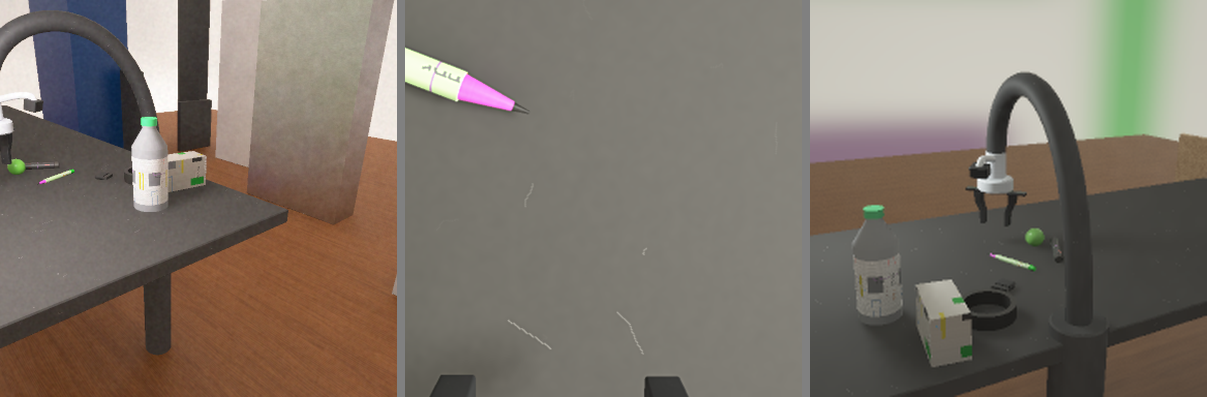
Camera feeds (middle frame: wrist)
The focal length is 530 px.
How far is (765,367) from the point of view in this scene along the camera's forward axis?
20.1 centimetres

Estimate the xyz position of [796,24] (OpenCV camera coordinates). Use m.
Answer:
(0.061, -0.055, 0.169)

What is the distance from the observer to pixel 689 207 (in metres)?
0.18

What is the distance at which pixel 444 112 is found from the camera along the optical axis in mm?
167

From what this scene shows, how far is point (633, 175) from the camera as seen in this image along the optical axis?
0.18m

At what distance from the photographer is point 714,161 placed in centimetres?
17.8

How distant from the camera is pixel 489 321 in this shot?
18.7 centimetres

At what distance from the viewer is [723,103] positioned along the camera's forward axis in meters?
0.17

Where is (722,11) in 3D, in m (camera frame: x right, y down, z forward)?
(0.037, -0.059, 0.166)

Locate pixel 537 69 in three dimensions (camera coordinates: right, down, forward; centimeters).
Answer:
(-2.1, -4.1, 16.5)

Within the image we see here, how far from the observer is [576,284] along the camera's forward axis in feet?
0.61

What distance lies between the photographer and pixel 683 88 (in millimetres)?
171
